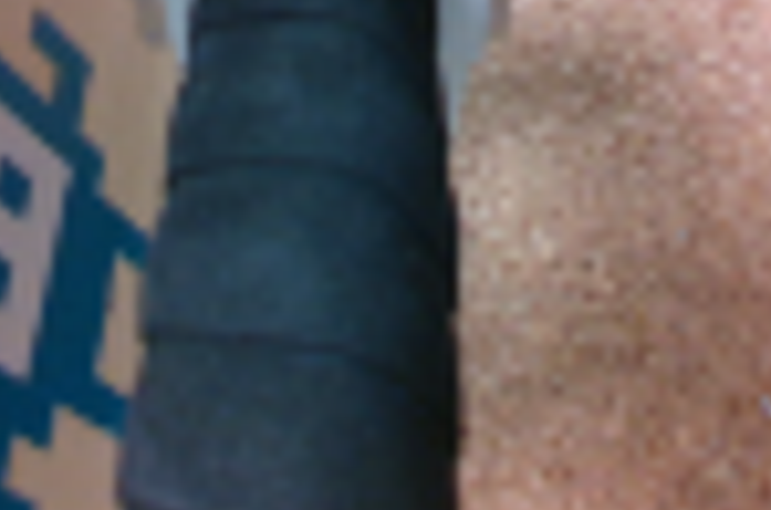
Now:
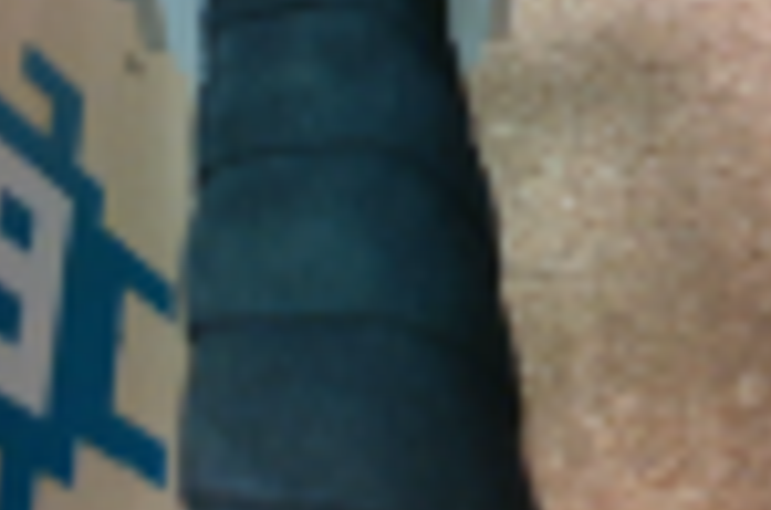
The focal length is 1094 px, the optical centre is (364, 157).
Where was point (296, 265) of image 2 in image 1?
moved
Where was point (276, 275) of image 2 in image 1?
moved
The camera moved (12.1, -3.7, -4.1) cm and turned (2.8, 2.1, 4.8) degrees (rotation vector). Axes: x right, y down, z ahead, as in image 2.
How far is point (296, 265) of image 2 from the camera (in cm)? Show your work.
In image 1: it moved, so can't triangulate
Estimated depth ~ 9.9 cm
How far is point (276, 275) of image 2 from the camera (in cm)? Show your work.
In image 1: it moved, so can't triangulate
Estimated depth ~ 9.9 cm
